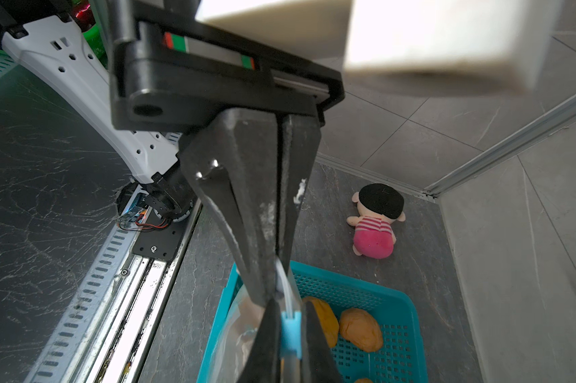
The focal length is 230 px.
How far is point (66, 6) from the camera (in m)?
0.27
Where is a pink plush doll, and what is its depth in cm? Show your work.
Position in the image: (381, 202)
Edges: (366, 256), (384, 184)
Apparent size = √((384 − 366)² + (256 − 184)²) = 74 px
Real size ≈ 17.3 cm
Depth = focal length × real size / apparent size = 230 × 17.3 / 74 = 53.8 cm
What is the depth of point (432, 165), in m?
0.72
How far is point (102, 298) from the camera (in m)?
0.36
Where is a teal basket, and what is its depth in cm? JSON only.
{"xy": [394, 365], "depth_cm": 40.4}
